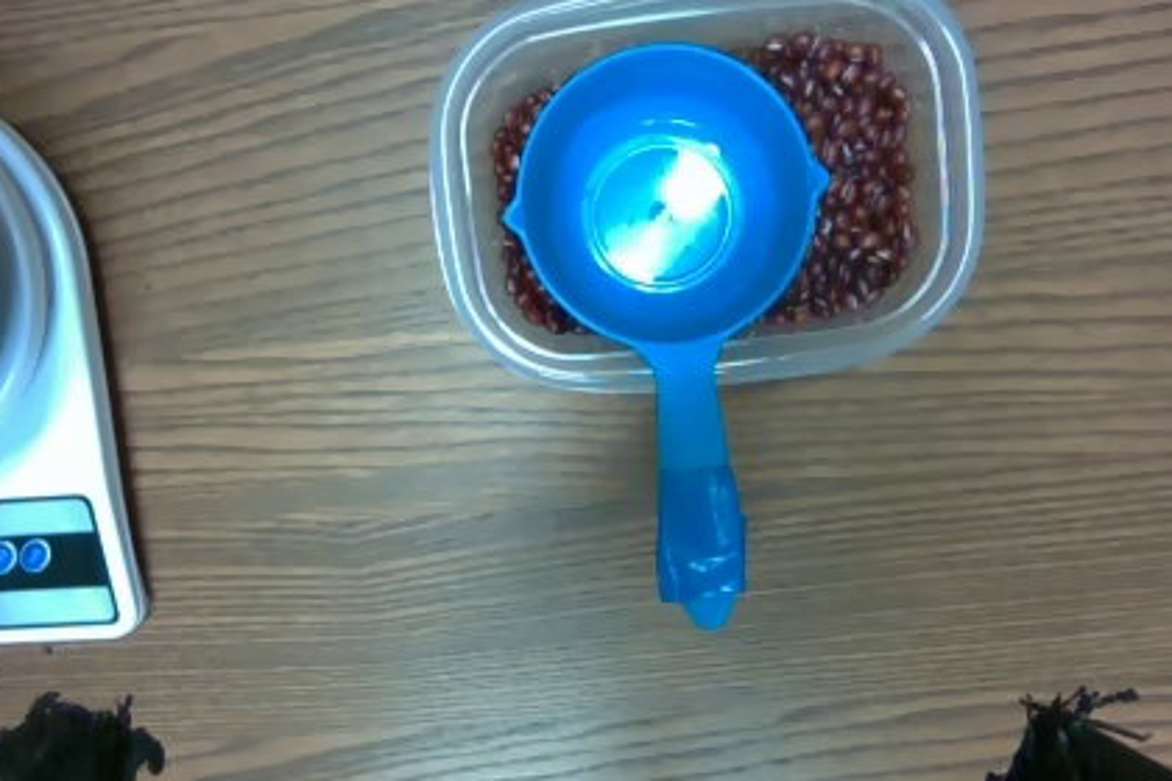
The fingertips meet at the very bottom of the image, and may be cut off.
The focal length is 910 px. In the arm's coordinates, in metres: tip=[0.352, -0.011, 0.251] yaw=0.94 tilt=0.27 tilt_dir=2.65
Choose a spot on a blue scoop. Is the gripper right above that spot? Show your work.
Blue scoop: pixel (673, 179)
Where the gripper would land: (606, 414)
Gap right in the picture: about 0.022 m
Gap up in the picture: about 0.085 m
Picture right, in the arm's axes = (cos(yaw), sin(yaw)) = (cos(0.94), sin(0.94)) = (0.590, 0.808)
Picture up, in the arm's axes = (-sin(yaw), cos(yaw)) = (-0.808, 0.590)
Move = gap right * picture right + gap up * picture up = 0.022 * (0.590, 0.808) + 0.085 * (-0.808, 0.590) = (-0.056, 0.068) m
New position = tip + move = (0.352, -0.011) + (-0.056, 0.068) = (0.296, 0.057) m
Distance to move = sqrt((-0.056)^2 + 0.068^2) = 0.088 m
Lined up (within 0.02 m)? 0.088 >= 0.02, so no
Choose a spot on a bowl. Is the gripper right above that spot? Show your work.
Bowl: pixel (724, 4)
Where the gripper would land: (606, 414)
Gap right in the picture: about 0.035 m
Gap up in the picture: about 0.131 m
Picture right, in the arm's axes = (cos(yaw), sin(yaw)) = (cos(0.94), sin(0.94)) = (0.590, 0.808)
Picture up, in the arm's axes = (-sin(yaw), cos(yaw)) = (-0.808, 0.590)
Move = gap right * picture right + gap up * picture up = 0.035 * (0.590, 0.808) + 0.131 * (-0.808, 0.590) = (-0.085, 0.106) m
New position = tip + move = (0.352, -0.011) + (-0.085, 0.106) = (0.267, 0.095) m
Distance to move = sqrt((-0.085)^2 + 0.106^2) = 0.136 m
Lined up (within 0.02 m)? 0.136 >= 0.02, so no
